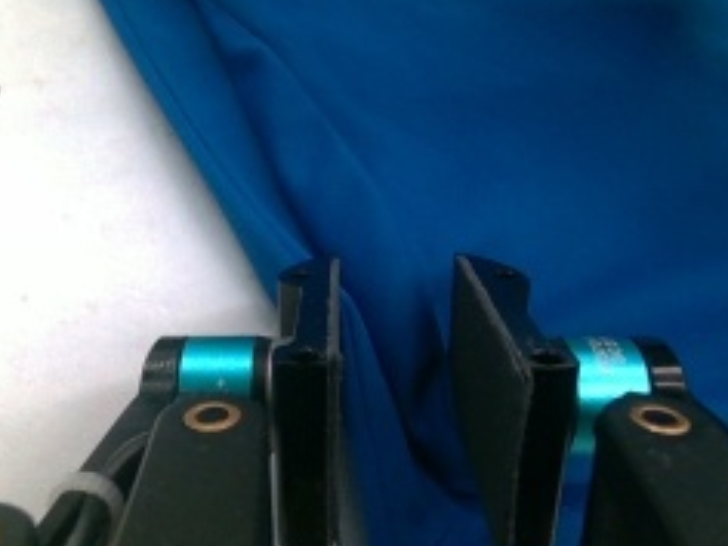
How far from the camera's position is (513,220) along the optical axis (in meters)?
0.12

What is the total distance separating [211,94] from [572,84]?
80mm

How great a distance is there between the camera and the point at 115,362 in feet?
0.35

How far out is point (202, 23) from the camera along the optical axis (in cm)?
14.0

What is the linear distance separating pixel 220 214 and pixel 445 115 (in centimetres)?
5.0

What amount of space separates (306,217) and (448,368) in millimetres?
34

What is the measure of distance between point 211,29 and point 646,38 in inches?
4.13

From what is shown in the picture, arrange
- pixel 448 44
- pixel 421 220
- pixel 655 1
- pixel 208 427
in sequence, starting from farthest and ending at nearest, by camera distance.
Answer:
pixel 655 1
pixel 448 44
pixel 421 220
pixel 208 427

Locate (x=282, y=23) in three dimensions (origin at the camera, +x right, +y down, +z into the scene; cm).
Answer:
(-1.7, -5.1, 14.0)

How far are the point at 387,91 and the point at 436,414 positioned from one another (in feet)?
0.23

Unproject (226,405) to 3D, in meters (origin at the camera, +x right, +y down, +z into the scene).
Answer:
(-0.015, 0.014, 0.070)

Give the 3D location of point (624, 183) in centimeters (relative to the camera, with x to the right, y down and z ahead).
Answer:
(5.3, -1.8, 13.8)

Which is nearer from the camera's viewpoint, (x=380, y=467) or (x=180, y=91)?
(x=380, y=467)

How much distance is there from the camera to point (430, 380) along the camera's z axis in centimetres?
10.2

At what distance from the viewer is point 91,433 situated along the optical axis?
99mm

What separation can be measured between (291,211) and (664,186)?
3.11 inches

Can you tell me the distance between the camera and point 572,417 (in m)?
0.07

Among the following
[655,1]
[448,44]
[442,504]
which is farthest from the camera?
[655,1]

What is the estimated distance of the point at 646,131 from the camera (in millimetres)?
151

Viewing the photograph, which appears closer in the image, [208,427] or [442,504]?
[208,427]

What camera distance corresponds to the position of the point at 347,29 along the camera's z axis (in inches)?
5.71

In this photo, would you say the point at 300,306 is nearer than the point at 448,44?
Yes

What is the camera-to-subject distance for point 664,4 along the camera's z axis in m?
0.17
